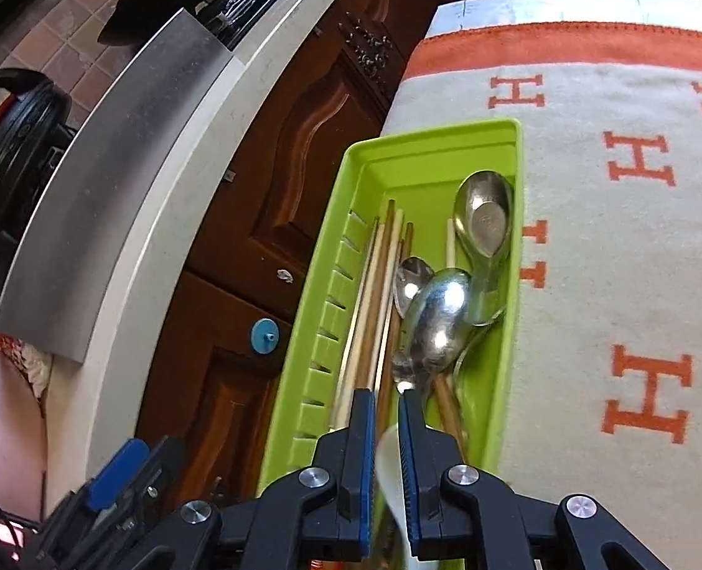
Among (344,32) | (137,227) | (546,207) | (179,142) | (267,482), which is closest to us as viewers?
(267,482)

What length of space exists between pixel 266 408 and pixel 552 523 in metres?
0.375

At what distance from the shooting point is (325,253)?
0.230 m

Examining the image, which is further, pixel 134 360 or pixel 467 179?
pixel 134 360

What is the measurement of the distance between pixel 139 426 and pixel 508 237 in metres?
0.311

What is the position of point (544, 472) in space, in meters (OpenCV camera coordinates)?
(0.094, 0.091, 0.153)

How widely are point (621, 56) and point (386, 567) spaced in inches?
16.15

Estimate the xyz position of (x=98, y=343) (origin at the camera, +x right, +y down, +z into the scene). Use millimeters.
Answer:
(-199, 42, 249)

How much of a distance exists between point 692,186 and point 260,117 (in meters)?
0.377

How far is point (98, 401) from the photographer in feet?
0.727

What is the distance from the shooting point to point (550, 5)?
287 millimetres

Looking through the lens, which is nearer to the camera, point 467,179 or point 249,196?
point 467,179

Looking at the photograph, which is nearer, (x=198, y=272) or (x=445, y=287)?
(x=445, y=287)

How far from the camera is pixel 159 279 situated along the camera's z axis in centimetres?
26.6

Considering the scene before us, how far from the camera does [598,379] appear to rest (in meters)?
0.156

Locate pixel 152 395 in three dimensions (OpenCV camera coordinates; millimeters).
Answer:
(-169, 89, 281)

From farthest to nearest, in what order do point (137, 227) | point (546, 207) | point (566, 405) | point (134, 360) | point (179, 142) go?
point (179, 142) → point (137, 227) → point (134, 360) → point (546, 207) → point (566, 405)

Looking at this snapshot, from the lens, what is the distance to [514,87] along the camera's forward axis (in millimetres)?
259

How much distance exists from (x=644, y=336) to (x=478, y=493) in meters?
0.148

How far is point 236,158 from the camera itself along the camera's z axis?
13.36 inches

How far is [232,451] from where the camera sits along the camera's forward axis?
35.4 centimetres

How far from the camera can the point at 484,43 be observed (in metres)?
0.300

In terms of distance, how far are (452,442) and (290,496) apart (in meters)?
0.044
